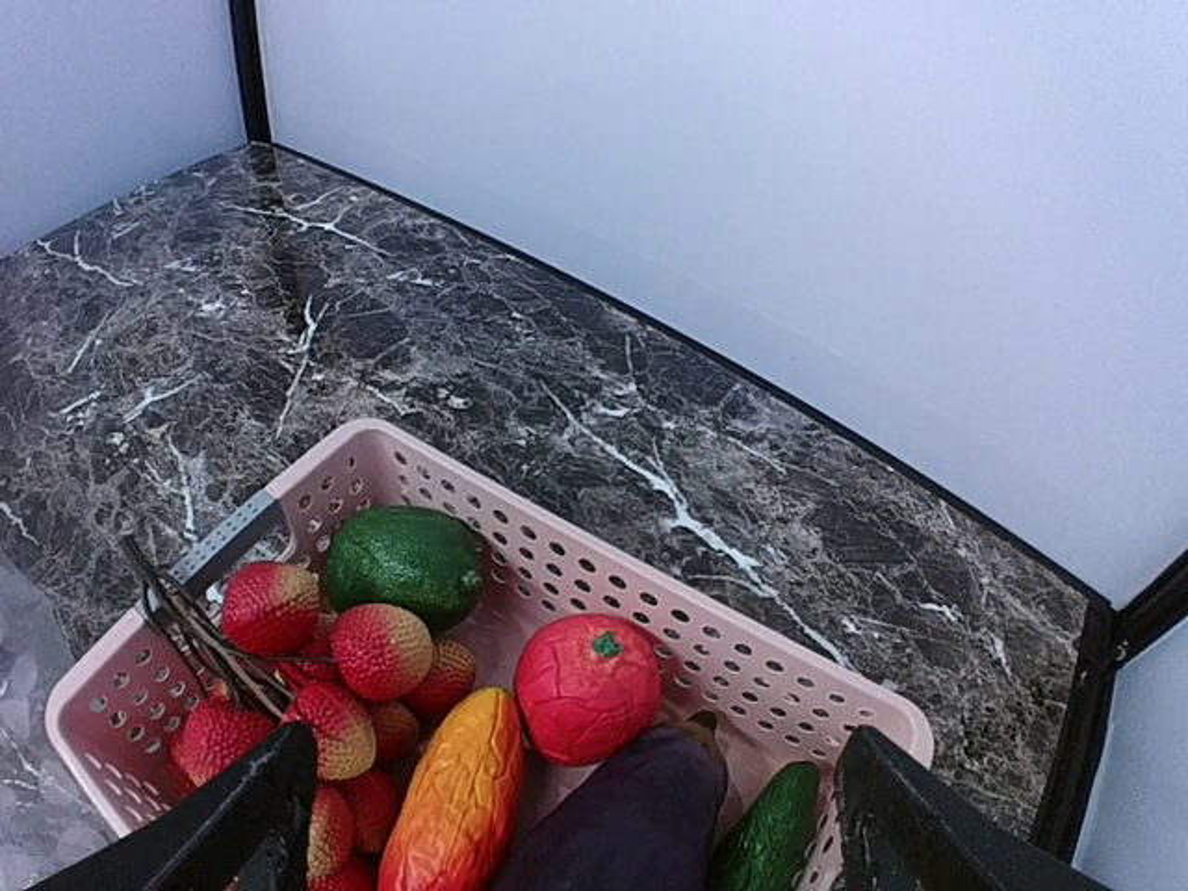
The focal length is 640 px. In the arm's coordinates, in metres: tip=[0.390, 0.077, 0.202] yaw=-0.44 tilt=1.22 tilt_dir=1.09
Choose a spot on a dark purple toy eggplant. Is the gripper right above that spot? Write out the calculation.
Dark purple toy eggplant: pixel (633, 830)
Going straight down, the gripper lands at: (542, 862)
Error right in the image ≈ 0.032 m
Error up in the image ≈ 0.012 m
Image right, in the arm's axes = (cos(yaw), sin(yaw)) = (cos(-0.44), sin(-0.44)) = (0.905, -0.426)
Image up, in the arm's axes = (-sin(yaw), cos(yaw)) = (0.426, 0.905)
Move = error right × image right + error up × image up = 0.032 × (0.905, -0.426) + 0.012 × (0.426, 0.905) = (0.034, -0.003) m
New position = tip + move = (0.390, 0.077) + (0.034, -0.003) = (0.424, 0.074) m
Distance to move = √(0.034² + (-0.003)²) = 0.034 m
Lined up (within 0.02 m)? 0.034 ≥ 0.02, so no
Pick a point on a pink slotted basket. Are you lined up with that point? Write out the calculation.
Pink slotted basket: pixel (789, 704)
Going straight down, the gripper lands at: (542, 862)
Error right in the image ≈ 0.104 m
Error up in the image ≈ 0.066 m
Image right, in the arm's axes = (cos(yaw), sin(yaw)) = (cos(-0.44), sin(-0.44)) = (0.905, -0.426)
Image up, in the arm's axes = (-sin(yaw), cos(yaw)) = (0.426, 0.905)
Move = error right × image right + error up × image up = 0.104 × (0.905, -0.426) + 0.066 × (0.426, 0.905) = (0.122, 0.015) m
New position = tip + move = (0.390, 0.077) + (0.122, 0.015) = (0.512, 0.092) m
Distance to move = √(0.122² + 0.015²) = 0.123 m
Lined up (within 0.02 m)? 0.123 ≥ 0.02, so no
